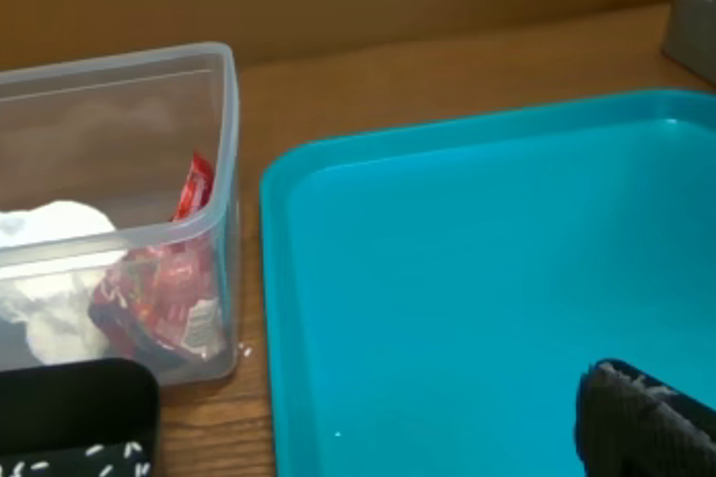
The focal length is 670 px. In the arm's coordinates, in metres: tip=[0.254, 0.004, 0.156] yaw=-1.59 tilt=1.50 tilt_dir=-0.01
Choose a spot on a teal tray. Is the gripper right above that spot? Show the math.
Teal tray: at (509, 247)
Going straight down, the gripper lands: below the picture
Gap right in the picture ~ 0.110 m
Gap up in the picture ~ 0.213 m
Picture right, in the arm's axes = (cos(yaw), sin(yaw)) = (cos(-1.59), sin(-1.59)) = (-0.019, -1.000)
Picture up, in the arm's axes = (-sin(yaw), cos(yaw)) = (1.000, -0.019)
Move = gap right * picture right + gap up * picture up = 0.110 * (-0.019, -1.000) + 0.213 * (1.000, -0.019) = (0.211, -0.114) m
Target = tip + move = (0.254, 0.004) + (0.211, -0.114) = (0.465, -0.110) m
Length of the move = sqrt(0.211**2 + (-0.114)**2) = 0.240 m
Lined up (within 0.02 m)? 0.240 >= 0.02, so no
